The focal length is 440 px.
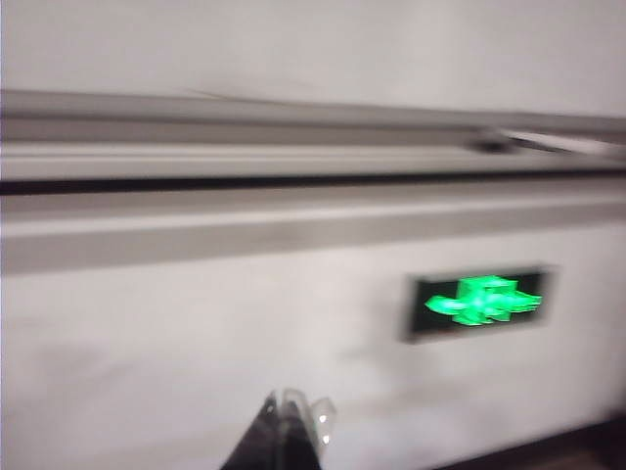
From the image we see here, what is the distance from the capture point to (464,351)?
3.414 ft

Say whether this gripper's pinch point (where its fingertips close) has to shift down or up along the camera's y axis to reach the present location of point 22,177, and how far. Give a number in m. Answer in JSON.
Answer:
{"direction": "up", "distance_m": 0.077}

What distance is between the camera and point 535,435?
1.282 metres

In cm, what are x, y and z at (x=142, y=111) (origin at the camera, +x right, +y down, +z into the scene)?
(-13.2, -9.2, 33.0)

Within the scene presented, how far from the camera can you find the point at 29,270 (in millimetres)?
635

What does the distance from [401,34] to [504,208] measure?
0.633 m

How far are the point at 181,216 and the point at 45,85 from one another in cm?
38.4

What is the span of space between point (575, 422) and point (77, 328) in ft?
4.516

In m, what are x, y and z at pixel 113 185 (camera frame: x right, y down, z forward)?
(-0.157, -0.038, 0.337)

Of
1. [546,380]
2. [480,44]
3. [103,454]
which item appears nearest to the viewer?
[480,44]

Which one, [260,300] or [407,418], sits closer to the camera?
[260,300]

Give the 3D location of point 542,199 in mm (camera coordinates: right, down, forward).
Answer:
(476, -80, 961)

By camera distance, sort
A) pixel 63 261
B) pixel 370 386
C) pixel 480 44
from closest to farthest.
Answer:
pixel 480 44
pixel 63 261
pixel 370 386

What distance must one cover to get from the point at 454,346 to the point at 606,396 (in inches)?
27.05

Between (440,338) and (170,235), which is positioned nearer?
(170,235)

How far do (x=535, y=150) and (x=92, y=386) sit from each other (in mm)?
732

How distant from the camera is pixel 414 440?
1.089 metres

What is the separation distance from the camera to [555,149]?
415 millimetres

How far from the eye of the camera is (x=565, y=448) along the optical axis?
1373mm

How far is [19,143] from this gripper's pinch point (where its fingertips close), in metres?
0.301

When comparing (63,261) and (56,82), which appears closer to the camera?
(56,82)

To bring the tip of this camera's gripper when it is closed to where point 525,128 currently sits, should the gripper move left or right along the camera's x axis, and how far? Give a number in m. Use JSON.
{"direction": "right", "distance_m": 0.221}

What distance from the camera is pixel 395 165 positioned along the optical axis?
0.394m

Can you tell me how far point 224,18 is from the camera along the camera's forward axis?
1.107ft

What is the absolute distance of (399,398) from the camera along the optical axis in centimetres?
101.8

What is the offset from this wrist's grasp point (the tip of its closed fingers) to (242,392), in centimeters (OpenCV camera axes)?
(-14.2, 25.9, 75.3)

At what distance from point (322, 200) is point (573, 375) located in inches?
37.78
